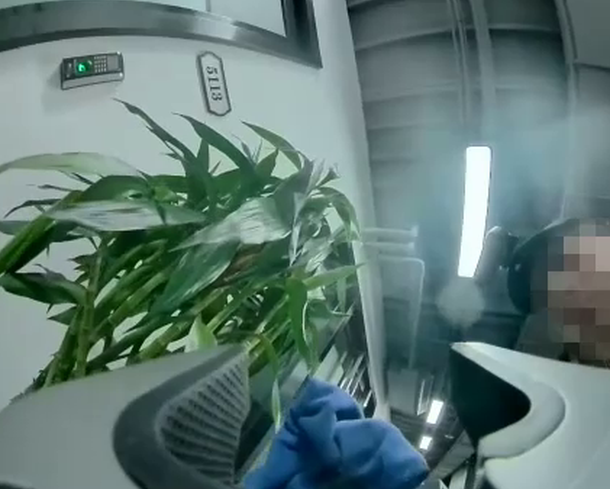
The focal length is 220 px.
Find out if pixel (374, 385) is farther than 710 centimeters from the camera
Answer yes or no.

no

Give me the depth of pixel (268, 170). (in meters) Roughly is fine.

around 0.45 meters

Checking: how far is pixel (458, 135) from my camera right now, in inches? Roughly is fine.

around 62 inches

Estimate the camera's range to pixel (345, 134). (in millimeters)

around 1792 millimeters

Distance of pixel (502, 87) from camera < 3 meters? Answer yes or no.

yes

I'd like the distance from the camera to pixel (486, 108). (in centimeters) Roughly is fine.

around 127 centimeters

